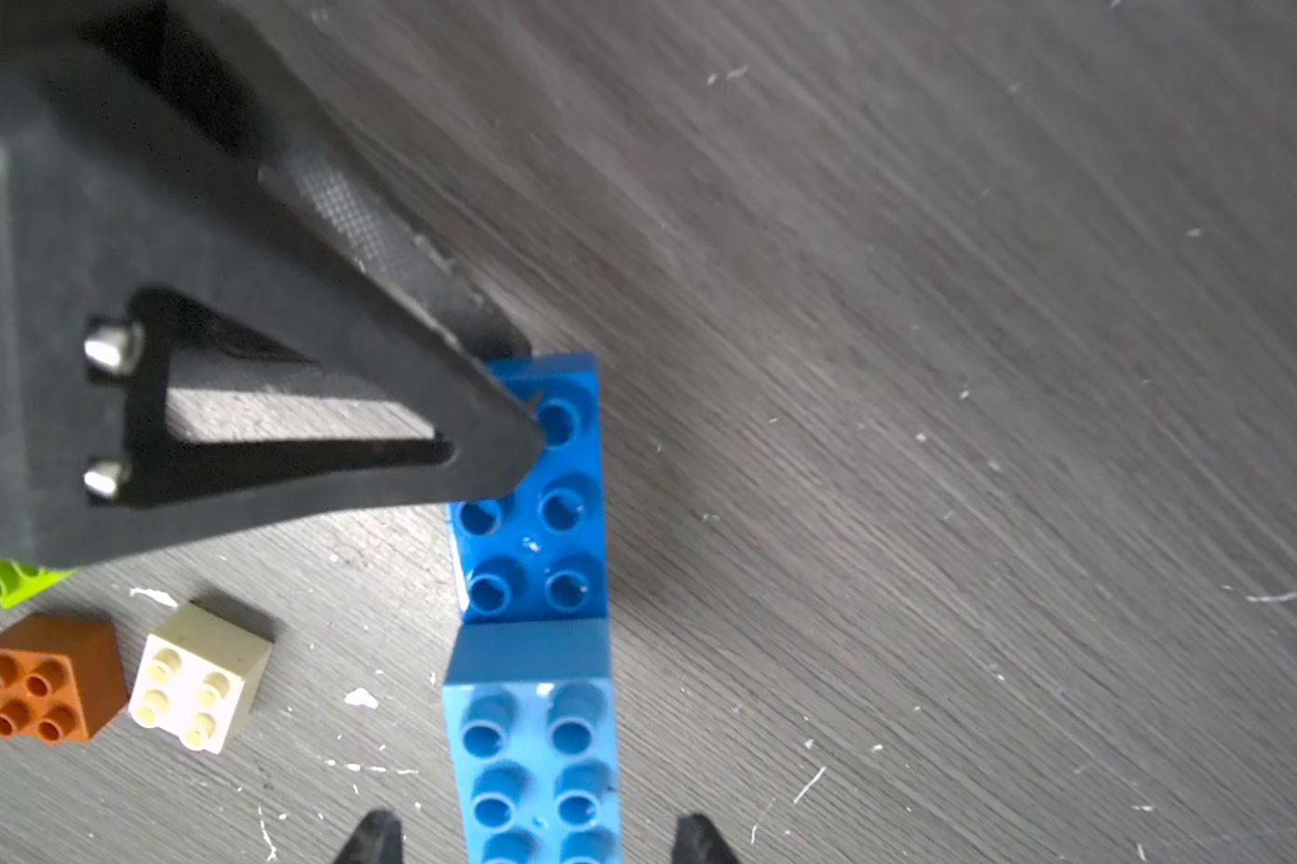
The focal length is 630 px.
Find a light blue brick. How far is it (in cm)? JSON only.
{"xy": [529, 678], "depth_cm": 11.3}
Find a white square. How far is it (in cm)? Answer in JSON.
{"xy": [200, 654], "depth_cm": 19.2}
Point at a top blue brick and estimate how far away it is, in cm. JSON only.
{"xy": [529, 542], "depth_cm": 12.2}
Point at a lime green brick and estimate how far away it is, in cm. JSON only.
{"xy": [7, 585], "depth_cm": 18.3}
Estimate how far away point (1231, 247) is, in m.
0.149
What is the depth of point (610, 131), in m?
0.153
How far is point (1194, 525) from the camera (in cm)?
17.0
